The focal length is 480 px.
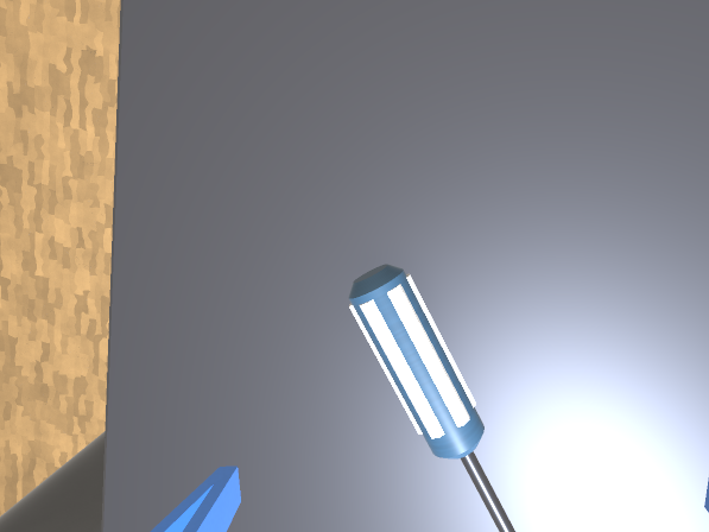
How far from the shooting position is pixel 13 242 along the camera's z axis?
1143 mm

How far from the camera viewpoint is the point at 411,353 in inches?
4.78

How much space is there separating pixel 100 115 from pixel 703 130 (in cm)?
115.0

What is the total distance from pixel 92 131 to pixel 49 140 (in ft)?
0.318

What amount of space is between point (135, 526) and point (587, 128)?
18.4cm

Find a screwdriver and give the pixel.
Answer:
(425, 377)

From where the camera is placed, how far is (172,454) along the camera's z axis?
0.158 m

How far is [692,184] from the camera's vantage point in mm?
118

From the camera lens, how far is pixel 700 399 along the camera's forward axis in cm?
12.9

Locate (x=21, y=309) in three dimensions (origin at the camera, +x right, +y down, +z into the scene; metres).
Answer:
(-0.744, 0.099, 1.175)

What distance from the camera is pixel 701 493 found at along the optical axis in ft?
0.441

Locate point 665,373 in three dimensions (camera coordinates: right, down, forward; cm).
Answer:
(8.9, 3.1, 12.9)

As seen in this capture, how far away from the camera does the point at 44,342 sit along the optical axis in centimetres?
118.4

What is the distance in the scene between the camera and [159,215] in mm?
142

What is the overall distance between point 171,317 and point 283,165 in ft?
0.185

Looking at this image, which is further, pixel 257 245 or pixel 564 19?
pixel 257 245
